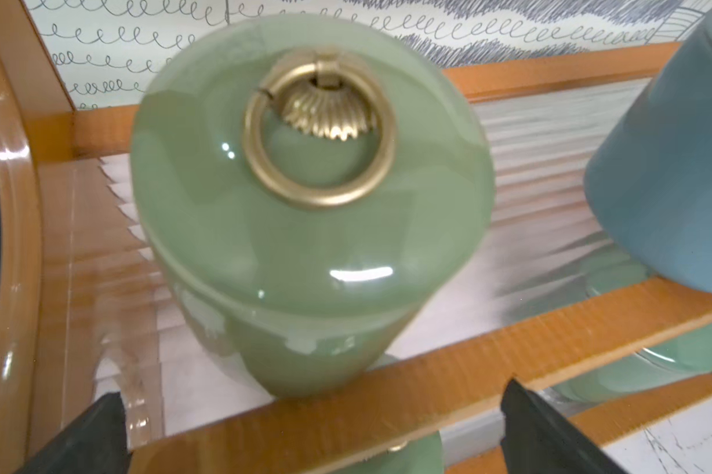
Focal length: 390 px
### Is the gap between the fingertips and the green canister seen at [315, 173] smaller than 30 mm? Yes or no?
no

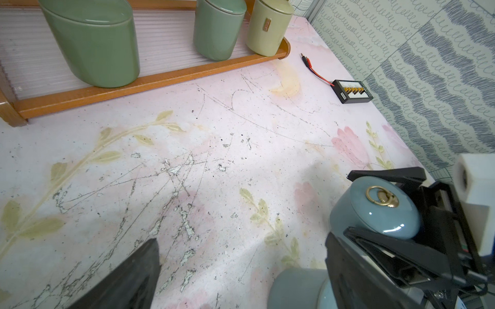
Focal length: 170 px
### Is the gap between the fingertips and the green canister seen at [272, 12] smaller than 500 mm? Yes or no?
yes

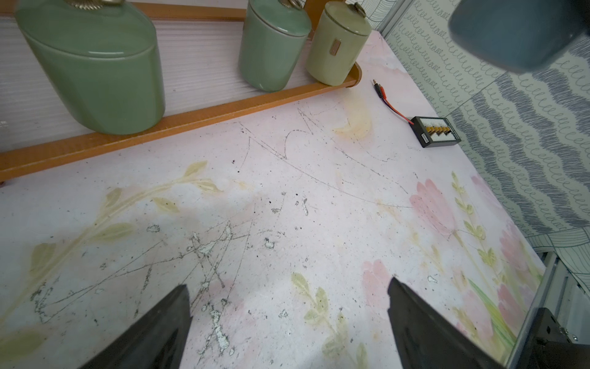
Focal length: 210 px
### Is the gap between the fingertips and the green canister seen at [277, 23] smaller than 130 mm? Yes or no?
no

